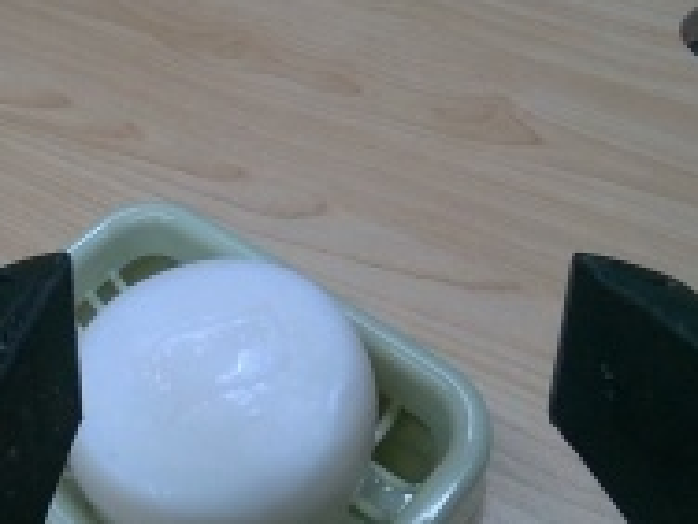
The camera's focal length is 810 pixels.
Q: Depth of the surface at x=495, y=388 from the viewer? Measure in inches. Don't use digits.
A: Nine inches
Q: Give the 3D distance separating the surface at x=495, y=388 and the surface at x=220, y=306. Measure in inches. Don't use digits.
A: Three inches
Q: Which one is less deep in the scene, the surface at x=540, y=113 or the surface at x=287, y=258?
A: The surface at x=287, y=258
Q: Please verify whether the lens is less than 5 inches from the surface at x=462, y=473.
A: No
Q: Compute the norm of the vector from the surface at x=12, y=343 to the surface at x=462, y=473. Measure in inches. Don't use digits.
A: Four inches
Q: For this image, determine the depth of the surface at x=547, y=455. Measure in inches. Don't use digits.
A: Eight inches
